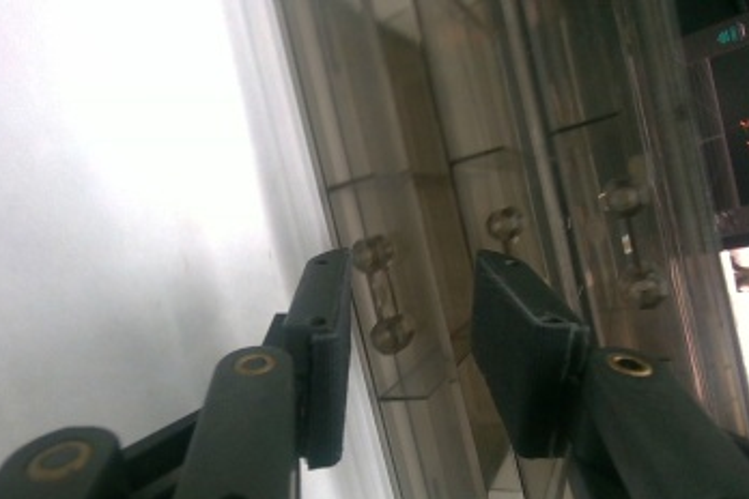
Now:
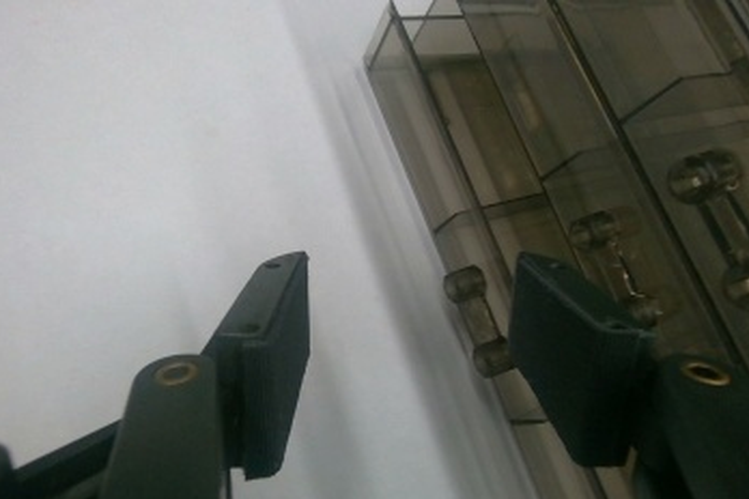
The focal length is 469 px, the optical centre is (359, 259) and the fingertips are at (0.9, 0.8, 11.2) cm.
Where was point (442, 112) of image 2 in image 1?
[333, 57]
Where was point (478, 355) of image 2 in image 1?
[382, 332]
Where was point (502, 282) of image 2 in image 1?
[406, 256]
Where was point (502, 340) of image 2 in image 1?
[401, 318]
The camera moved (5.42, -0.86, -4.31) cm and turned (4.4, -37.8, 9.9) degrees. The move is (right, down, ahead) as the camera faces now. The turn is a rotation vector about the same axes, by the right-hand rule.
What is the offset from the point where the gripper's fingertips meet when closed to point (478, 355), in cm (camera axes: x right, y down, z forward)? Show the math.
Match in image 1: (382, 332)
Lens distortion: small
With the camera's turn undone = (382, 332) rotated by (-4.4, 37.8, -9.9) degrees = (787, 361)
Shift in x = 787 - 478 = 309 px
Pixels from centre = 787 - 359 = 428 px
Depth = (focal length * move right - pixels from centre * move ahead) / shift = (469 * 5.42 - 428 * (-4.31)) / 309 = (2541.98 - (-1844.68)) / 309 = 4386.66 / 309 = 14.2 cm
Right of the camera = (x - centre x) * depth / focal length = (478 - 359) * 14.2 / 469 = 3.6 cm
Down from the camera = (y - centre y) * depth / focal length = (355 - 259) * 14.2 / 469 = 2.9 cm
Offset = (right, down, depth) - fingertips = (3.6, 2.9, 14.2) - (0.9, 0.8, 11.2) = (2.7, 2.1, 3.0) cm
If I closed now, would that point be between the fingertips? no
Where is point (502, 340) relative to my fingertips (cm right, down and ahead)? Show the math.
Match in image 1: (401, 318)
Lens distortion: small
With the camera's turn undone = (401, 318) rotated by (-4.4, 37.8, -9.9) degrees = (817, 340)
Shift in x = 817 - 502 = 315 px
Pixels from centre = 817 - 359 = 458 px
Depth = (focal length * move right - pixels from centre * move ahead) / shift = (469 * 5.42 - 458 * (-4.31)) / 315 = (2541.98 - (-1973.98)) / 315 = 4515.96 / 315 = 14.3 cm
Right of the camera = (x - centre x) * depth / focal length = (502 - 359) * 14.3 / 469 = 4.4 cm
Down from the camera = (y - centre y) * depth / focal length = (340 - 259) * 14.3 / 469 = 2.5 cm
Offset = (right, down, depth) - fingertips = (4.4, 2.5, 14.3) - (0.9, 0.8, 11.2) = (3.5, 1.7, 3.1) cm
If I closed now, would that point be between the fingertips? no
